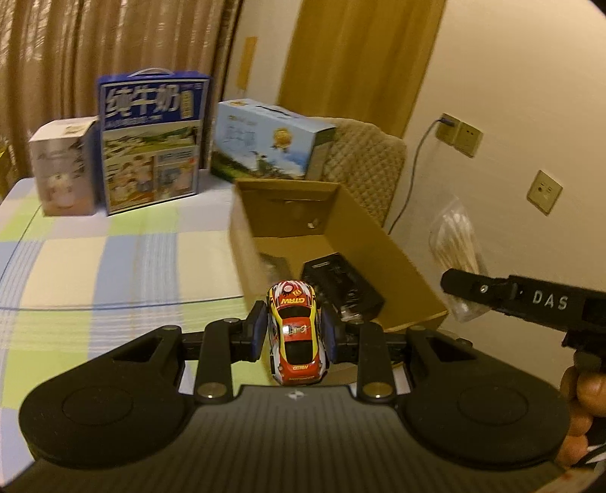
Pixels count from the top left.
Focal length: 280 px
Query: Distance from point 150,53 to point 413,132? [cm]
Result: ~131.2 centimetres
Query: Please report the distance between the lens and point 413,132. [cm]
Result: Roughly 90.6 centimetres.
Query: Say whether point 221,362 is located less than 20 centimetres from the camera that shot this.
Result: yes
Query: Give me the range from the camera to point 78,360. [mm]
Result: Estimated at 267 millimetres.
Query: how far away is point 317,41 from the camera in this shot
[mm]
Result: I'd say 631 millimetres.
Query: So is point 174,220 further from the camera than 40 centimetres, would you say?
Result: yes
